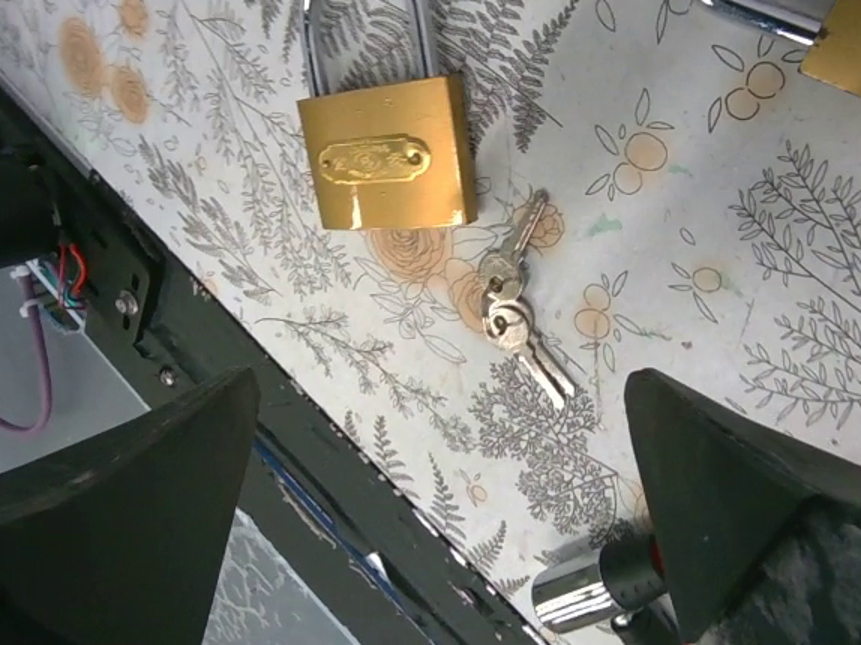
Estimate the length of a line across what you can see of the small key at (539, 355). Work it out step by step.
Physical span: about 4.5 cm
Edges: (490, 304), (575, 392)
Span in pixels = sqrt((575 - 490)^2 + (392 - 304)^2) = 122 px
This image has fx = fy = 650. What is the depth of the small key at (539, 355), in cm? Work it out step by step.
Distance from the camera = focal length * physical span / span in pixels = 650 * 4.5 / 122 = 24.0 cm
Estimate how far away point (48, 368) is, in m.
0.488
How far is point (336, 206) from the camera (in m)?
0.248
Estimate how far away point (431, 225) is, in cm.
22.9
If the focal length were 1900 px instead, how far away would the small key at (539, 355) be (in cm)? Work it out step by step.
Distance from the camera = focal length * physical span / span in pixels = 1900 * 4.5 / 122 = 70.1 cm
